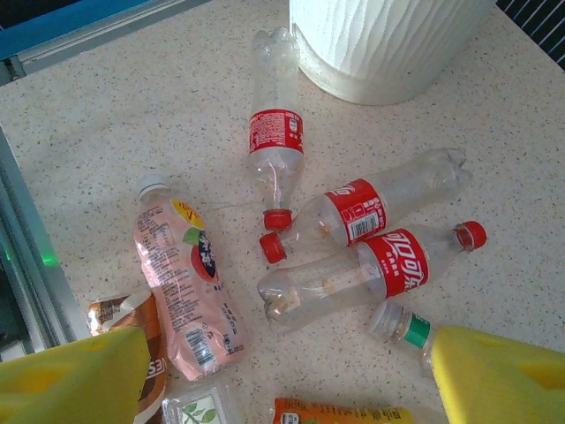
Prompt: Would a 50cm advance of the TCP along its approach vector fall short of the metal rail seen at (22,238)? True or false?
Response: false

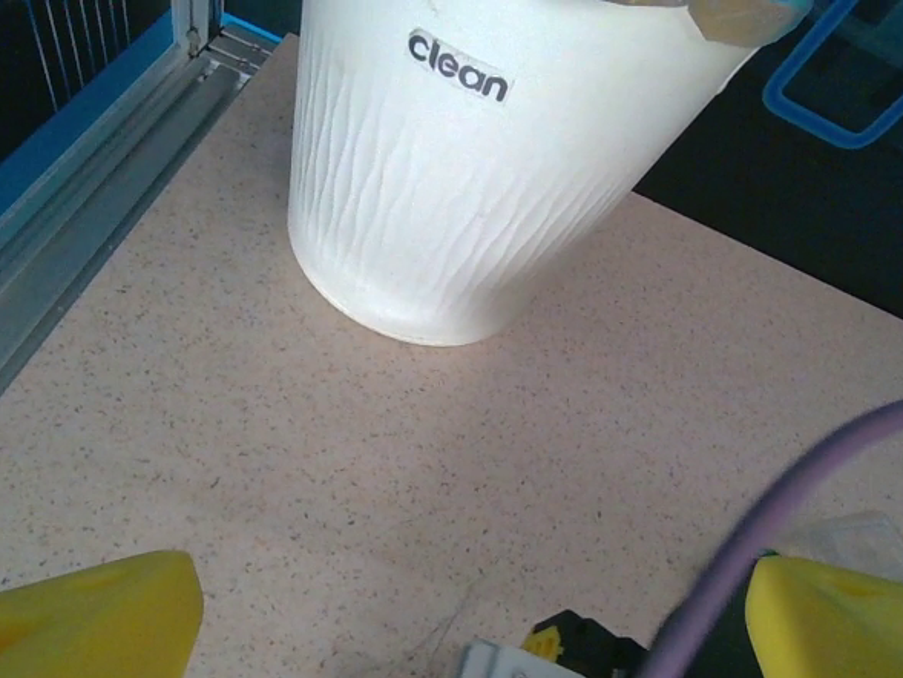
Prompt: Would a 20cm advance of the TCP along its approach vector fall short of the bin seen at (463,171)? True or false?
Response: true

